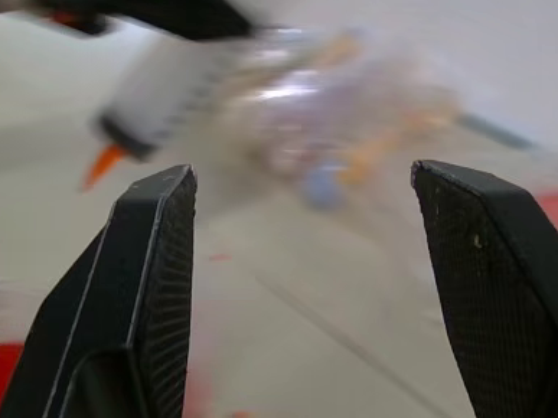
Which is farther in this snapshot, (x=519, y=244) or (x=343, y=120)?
(x=343, y=120)

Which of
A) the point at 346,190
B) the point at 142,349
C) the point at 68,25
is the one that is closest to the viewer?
the point at 142,349

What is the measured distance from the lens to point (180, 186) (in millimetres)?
86

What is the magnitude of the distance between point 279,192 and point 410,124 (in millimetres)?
153

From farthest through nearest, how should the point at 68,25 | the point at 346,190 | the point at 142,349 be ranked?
1. the point at 346,190
2. the point at 68,25
3. the point at 142,349

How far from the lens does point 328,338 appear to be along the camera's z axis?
1.230ft

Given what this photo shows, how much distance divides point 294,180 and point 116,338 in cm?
43.8

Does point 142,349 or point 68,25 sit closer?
point 142,349

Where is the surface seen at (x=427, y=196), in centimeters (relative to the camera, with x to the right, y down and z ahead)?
(2.5, -0.2, 9.8)

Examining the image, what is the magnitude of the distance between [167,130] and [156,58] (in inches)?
1.50

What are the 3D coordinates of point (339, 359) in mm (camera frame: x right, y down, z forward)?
(37, 92, 361)

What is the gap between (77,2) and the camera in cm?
25.7

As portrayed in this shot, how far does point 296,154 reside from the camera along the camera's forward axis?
500mm

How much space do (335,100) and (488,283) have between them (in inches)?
19.33

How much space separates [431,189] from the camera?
96mm

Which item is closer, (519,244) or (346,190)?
(519,244)

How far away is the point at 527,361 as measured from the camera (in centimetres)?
6.8

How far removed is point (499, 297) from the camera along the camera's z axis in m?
0.07

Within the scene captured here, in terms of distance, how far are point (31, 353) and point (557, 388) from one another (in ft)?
0.19

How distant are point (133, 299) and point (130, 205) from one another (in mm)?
16

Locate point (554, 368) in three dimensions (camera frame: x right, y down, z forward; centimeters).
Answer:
(2.9, 1.7, 6.4)

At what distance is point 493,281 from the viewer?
73 mm

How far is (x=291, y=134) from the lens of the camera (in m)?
0.51
